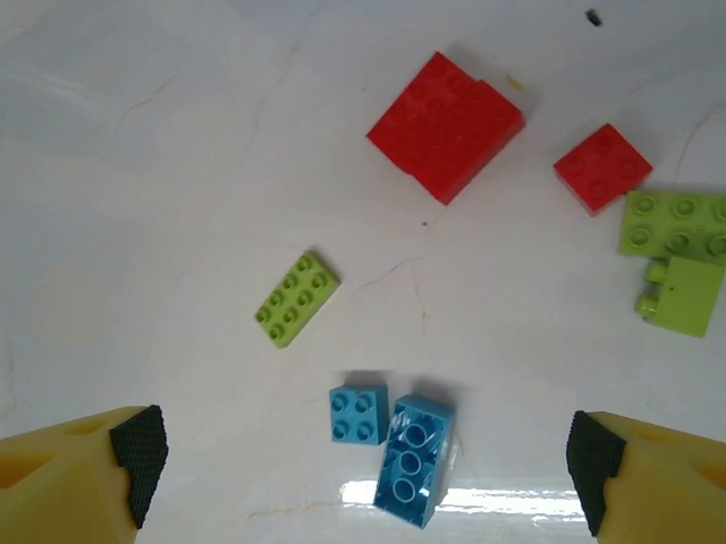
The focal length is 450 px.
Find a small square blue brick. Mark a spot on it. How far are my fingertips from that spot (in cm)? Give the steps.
Where the fingertips would meet: pixel (367, 431), depth ≈ 9.4 cm
Small square blue brick: pixel (359, 408), depth ≈ 26.5 cm
Ahead = object depth − fingertip depth = 26.5 − 9.4 = 17.1 cm
Right of the fingertips ≈ -0.2 cm
Down from the fingertips ≈ 4.8 cm
Total distance = √(ahead² + right² + down²) = √(17.1² + (-0.2)² + 4.8²) = 17.8 cm
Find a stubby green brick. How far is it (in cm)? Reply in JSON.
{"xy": [666, 223], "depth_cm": 20.9}
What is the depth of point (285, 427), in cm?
31.0
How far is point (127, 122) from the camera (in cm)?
39.9
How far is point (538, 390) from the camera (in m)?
0.240
